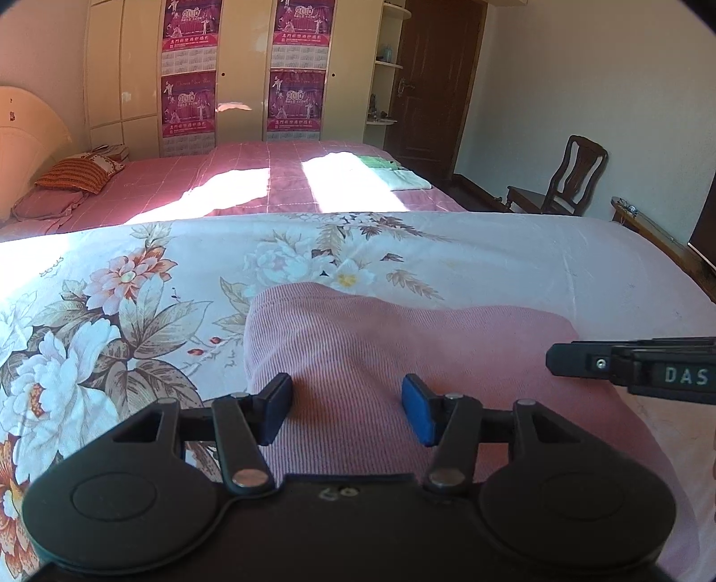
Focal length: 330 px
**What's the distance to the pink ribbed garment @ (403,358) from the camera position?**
0.18 m

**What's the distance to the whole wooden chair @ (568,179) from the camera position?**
1.96 m

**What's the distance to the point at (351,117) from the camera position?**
2.23 m

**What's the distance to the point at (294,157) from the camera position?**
1.45 m

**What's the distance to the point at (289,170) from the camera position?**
1.28 m

